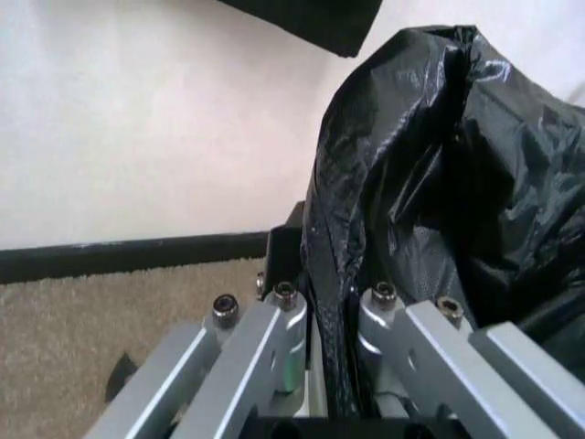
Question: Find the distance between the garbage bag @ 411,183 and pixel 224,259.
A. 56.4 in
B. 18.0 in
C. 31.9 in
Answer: B. 18.0 in

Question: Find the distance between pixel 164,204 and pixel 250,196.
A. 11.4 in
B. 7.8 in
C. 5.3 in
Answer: C. 5.3 in

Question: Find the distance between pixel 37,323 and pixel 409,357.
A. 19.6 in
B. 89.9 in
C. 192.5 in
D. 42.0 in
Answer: A. 19.6 in

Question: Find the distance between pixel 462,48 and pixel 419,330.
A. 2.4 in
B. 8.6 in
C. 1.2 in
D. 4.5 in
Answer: D. 4.5 in

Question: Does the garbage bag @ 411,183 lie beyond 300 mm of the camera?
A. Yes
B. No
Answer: B. No

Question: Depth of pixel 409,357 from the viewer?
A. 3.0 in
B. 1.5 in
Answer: A. 3.0 in

